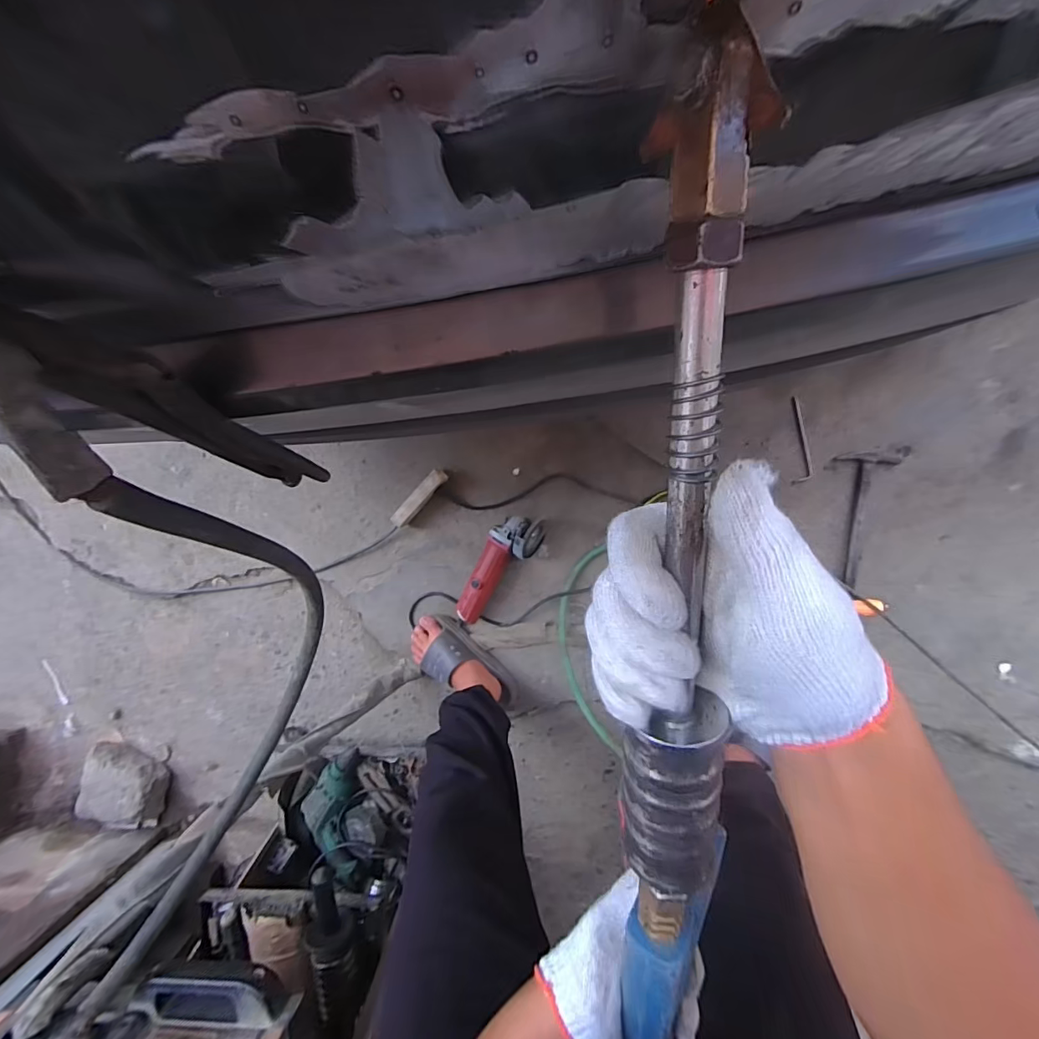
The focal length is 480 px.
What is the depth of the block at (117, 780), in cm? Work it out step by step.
Opposite edges: (78, 784), (170, 784)
True size ≈ 24.0 cm
Size in pixels = 170 - 78 = 92 px
Distance = focal length · true size / size in pixels = 480 · 24.0 / 92 = 125.2 cm
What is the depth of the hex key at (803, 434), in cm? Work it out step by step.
Opposite edges: (798, 398), (803, 482)
True size ≈ 17.9 cm
Size in pixels = √((803 - 798)² + (482 - 398)²) = 84 px
Distance = focal length · true size / size in pixels = 480 · 17.9 / 84 = 102.3 cm
